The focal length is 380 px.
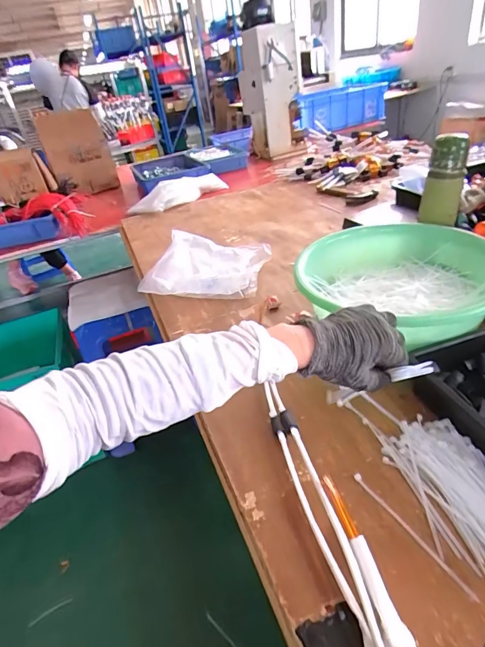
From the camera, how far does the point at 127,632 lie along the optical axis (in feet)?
3.208

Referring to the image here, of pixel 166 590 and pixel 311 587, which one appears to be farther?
pixel 166 590

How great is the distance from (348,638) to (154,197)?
4.228ft

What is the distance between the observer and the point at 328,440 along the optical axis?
478 millimetres

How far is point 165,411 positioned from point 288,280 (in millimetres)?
557

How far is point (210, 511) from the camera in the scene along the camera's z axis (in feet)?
4.003

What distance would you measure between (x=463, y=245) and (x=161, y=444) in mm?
1139

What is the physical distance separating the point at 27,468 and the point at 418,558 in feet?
1.146

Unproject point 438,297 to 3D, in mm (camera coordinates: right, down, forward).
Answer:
(296, -39, 573)

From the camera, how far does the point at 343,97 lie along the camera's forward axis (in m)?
2.197

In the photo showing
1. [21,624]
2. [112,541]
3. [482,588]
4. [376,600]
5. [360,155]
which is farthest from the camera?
[360,155]

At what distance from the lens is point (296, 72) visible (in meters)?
1.708

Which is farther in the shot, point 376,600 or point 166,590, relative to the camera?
point 166,590

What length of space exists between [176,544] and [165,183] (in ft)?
3.930

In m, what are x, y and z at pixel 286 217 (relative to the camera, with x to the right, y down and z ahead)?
(0.128, -0.310, 1.112)

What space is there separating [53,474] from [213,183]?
1370 millimetres

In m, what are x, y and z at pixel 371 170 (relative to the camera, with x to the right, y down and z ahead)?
(0.450, -0.533, 1.323)

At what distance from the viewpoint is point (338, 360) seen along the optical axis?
36.4cm

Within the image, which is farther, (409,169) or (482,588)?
(409,169)

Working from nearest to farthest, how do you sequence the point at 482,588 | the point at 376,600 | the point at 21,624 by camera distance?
the point at 376,600, the point at 482,588, the point at 21,624

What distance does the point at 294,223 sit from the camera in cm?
107.7

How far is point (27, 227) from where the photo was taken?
1234 millimetres

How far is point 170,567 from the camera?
1.110 meters
